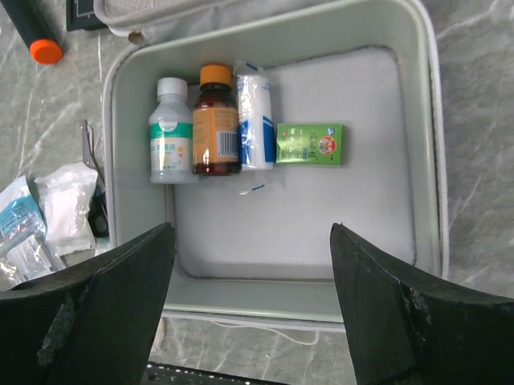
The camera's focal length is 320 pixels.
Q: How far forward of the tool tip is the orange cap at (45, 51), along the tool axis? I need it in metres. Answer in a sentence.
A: That'd be 0.291 m.
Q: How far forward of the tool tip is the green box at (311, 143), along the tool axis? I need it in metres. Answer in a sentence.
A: That'd be 0.123 m.
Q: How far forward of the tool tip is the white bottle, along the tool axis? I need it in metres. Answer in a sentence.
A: That'd be 0.151 m.
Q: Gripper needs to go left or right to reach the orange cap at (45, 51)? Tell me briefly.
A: left
